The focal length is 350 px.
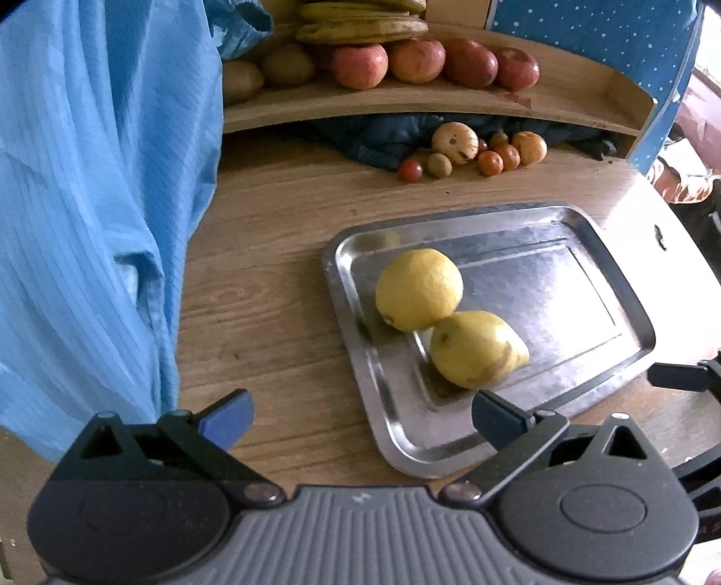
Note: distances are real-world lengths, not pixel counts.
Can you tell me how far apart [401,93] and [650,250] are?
0.368m

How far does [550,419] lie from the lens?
0.083 metres

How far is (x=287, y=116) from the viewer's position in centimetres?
30.3

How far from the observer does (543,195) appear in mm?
354

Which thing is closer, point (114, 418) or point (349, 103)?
point (114, 418)

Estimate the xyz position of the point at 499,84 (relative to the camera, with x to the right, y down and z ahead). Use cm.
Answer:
(18.0, -27.5, 36.2)

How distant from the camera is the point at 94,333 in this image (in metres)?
0.142

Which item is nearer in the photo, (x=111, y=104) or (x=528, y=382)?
(x=111, y=104)

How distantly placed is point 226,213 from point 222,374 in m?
0.162

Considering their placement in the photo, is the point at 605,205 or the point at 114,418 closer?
the point at 114,418

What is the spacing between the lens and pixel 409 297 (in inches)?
8.76

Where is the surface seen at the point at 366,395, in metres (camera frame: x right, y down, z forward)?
(0.004, 0.067, 0.217)

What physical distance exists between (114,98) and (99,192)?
2.83 inches

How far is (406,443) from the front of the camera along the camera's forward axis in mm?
213

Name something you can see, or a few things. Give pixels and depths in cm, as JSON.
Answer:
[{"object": "steel tray", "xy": [544, 276], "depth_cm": 29.2}, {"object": "yellow pear", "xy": [474, 349], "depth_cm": 20.3}, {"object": "blue garment", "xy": [83, 197], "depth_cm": 12.1}, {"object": "wooden shelf", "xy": [452, 97], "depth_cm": 33.2}, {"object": "round yellow lemon", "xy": [420, 290], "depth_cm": 22.2}, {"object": "dark cloth", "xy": [373, 137], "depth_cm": 34.0}]

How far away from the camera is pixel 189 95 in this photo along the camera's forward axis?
218 mm

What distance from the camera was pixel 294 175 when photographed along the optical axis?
1.122ft

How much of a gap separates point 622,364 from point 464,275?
7.01 inches
